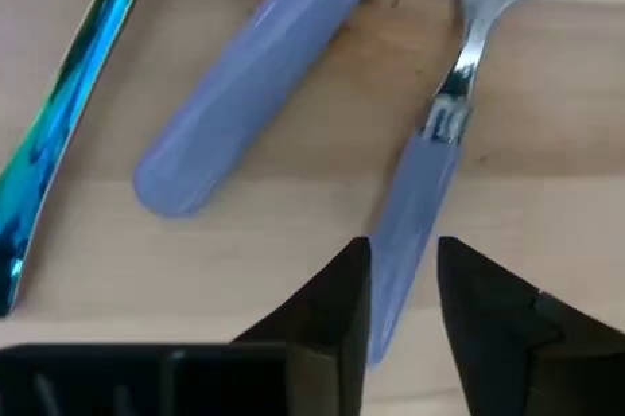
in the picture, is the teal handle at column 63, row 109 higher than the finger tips yes
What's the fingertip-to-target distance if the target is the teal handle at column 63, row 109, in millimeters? 84 mm
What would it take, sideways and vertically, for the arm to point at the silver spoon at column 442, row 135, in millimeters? 7 mm to the right, 29 mm up
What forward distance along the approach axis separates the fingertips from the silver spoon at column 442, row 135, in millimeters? 6 mm
